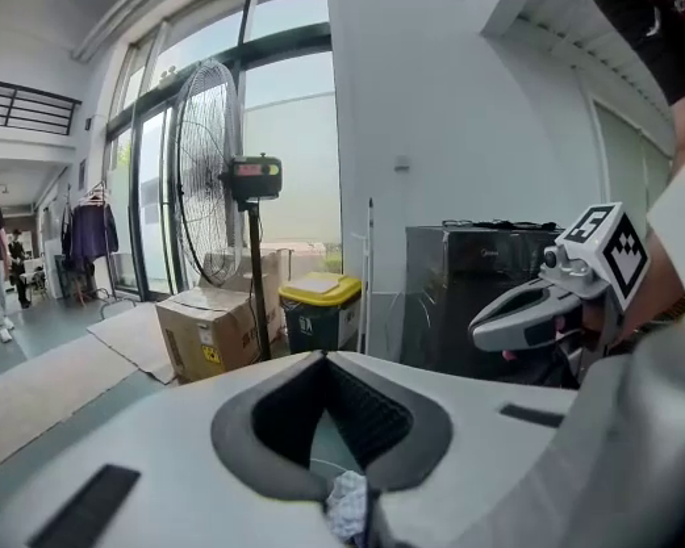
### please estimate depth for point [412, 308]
85.6 centimetres

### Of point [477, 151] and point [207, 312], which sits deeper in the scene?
Point [477, 151]

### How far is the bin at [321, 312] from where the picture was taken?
87.3 centimetres

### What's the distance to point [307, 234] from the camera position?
148.9 centimetres

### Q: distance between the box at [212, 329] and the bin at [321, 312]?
48.8 centimetres

